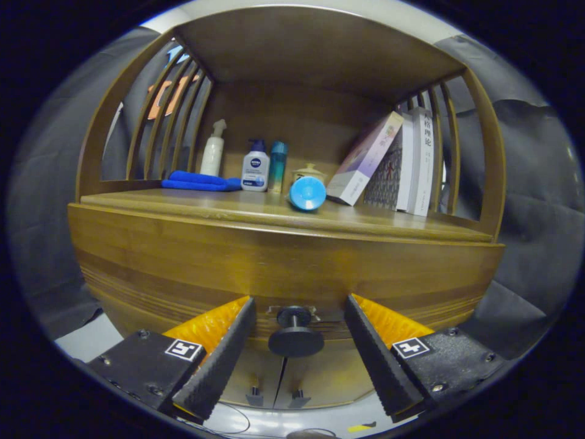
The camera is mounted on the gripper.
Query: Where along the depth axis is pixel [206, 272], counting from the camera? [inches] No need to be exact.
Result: 5 in.
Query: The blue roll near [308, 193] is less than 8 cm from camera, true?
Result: No.
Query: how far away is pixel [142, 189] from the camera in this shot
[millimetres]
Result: 261 mm.
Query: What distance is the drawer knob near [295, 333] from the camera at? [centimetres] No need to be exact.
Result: 10 cm.
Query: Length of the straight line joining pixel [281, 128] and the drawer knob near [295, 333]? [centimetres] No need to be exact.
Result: 50 cm.
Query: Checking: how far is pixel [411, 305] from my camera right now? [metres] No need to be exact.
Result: 0.15 m.
